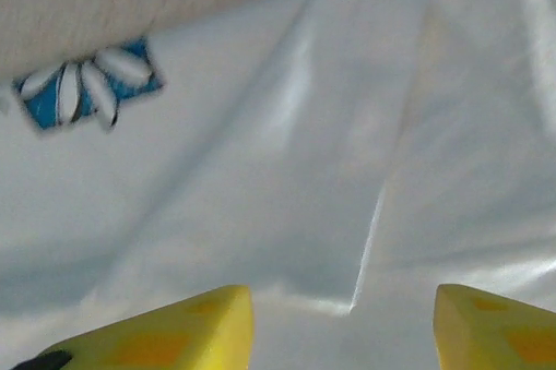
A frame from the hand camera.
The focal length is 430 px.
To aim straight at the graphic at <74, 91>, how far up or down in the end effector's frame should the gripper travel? 0.1 cm up
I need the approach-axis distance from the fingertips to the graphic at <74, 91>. 14.2 cm
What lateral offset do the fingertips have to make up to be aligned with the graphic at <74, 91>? 13.8 cm left
